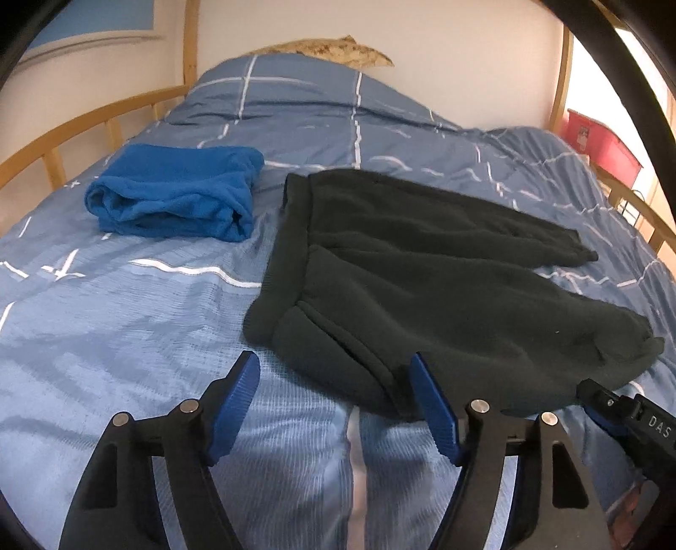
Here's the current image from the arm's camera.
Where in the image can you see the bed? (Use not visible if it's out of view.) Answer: [126, 305]
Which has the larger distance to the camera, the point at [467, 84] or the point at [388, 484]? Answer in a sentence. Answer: Between the point at [467, 84] and the point at [388, 484], the greater distance from the camera belongs to the point at [467, 84].
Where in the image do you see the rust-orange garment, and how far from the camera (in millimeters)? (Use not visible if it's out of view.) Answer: not visible
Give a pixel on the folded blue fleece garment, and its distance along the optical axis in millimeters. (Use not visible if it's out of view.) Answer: [177, 195], 215mm
